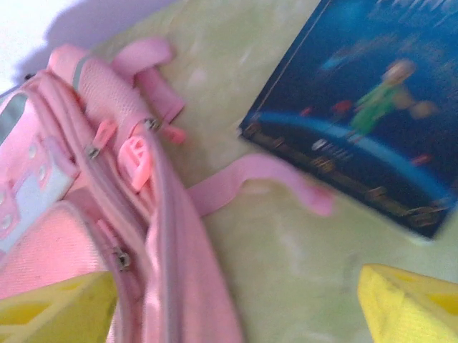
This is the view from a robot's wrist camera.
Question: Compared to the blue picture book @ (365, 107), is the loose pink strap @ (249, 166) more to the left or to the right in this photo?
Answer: left

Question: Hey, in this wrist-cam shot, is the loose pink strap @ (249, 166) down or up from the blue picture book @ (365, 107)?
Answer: down

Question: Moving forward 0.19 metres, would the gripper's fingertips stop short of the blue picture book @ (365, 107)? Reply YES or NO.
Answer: NO.

